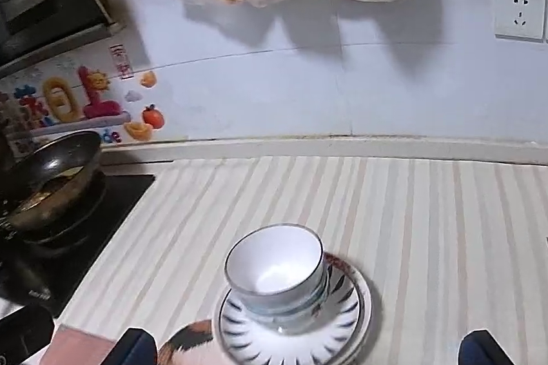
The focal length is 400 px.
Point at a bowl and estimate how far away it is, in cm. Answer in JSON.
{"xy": [274, 272], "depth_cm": 49.8}
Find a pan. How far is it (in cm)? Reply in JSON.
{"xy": [45, 170], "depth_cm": 81.7}
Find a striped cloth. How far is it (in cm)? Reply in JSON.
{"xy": [450, 240], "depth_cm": 61.0}
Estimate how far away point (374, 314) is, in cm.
53.5
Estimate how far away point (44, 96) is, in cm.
86.8
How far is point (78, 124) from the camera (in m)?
0.921
